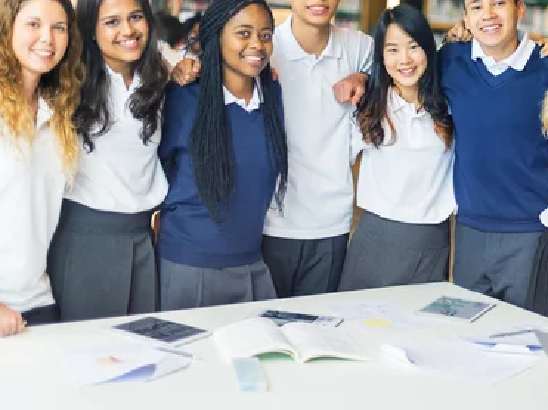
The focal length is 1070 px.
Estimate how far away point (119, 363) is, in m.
2.16
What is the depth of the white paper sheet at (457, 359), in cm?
232.8
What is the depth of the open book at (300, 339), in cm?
232.2
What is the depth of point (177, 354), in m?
2.26
